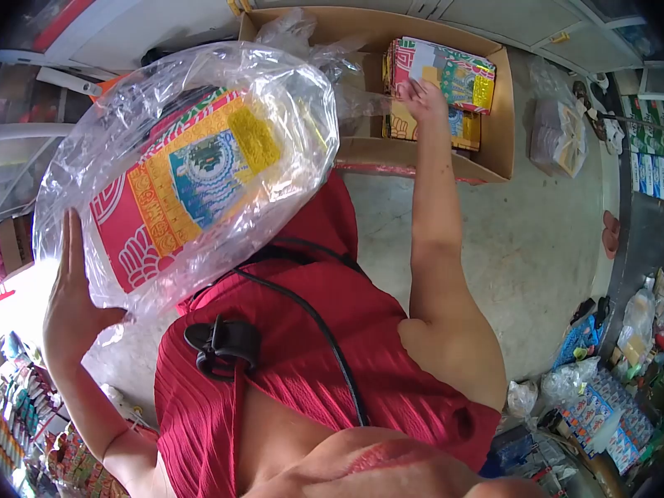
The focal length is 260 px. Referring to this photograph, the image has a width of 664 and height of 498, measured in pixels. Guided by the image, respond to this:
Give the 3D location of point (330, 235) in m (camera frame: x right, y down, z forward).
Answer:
(-0.003, -0.023, 0.441)

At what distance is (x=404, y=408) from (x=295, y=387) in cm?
7.3

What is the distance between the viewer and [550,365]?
106.5cm

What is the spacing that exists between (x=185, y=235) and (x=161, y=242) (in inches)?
1.33

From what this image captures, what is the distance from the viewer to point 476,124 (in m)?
0.632

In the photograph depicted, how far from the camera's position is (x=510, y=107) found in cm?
48.6

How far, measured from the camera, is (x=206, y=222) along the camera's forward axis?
0.280 m

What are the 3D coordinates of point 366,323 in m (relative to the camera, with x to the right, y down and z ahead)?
(0.028, 0.061, 0.202)

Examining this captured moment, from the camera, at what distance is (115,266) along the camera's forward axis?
248mm

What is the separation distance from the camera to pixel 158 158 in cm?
25.4

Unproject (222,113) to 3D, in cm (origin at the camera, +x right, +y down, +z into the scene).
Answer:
(-12.6, -15.7, 24.6)

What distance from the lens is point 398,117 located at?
0.627 m

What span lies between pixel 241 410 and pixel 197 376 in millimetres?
55

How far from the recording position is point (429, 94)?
1.233 ft

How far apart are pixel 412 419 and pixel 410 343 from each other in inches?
3.06

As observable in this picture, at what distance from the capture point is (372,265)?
86.5cm

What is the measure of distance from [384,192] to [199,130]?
1.962 ft

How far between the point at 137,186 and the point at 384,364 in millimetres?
341
